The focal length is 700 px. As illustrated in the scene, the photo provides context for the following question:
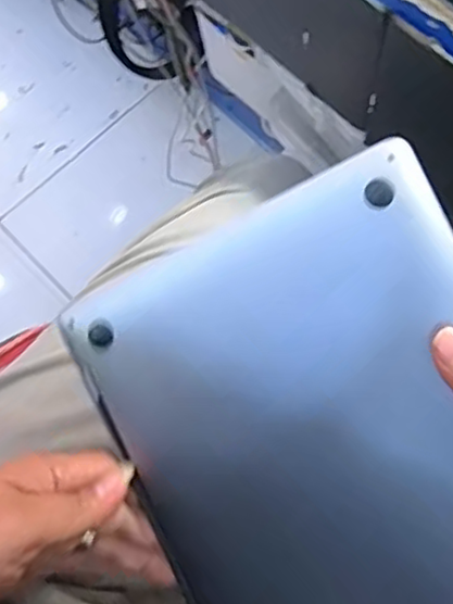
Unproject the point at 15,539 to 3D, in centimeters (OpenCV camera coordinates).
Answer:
(-9.4, 10.6, 36.6)

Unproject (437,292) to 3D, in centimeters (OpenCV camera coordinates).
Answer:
(10.6, -0.5, 34.4)

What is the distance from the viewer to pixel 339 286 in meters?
0.363

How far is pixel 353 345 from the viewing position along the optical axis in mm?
373

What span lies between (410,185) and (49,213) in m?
0.976

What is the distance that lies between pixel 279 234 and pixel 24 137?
100.1cm

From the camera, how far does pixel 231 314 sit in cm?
38.4

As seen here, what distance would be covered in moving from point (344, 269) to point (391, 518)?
138 millimetres

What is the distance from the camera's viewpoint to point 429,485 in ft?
1.230

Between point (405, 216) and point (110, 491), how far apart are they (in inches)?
8.21

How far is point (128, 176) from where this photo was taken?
47.69 inches

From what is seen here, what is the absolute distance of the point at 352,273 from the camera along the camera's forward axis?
35.8cm

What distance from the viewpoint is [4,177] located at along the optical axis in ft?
4.077

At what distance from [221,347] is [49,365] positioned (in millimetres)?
164

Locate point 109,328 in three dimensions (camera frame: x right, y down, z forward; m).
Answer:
(-0.060, 0.012, 0.396)

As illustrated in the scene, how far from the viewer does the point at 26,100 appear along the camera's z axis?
127.3 centimetres

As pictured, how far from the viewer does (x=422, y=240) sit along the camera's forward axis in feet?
1.120

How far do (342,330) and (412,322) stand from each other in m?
0.039
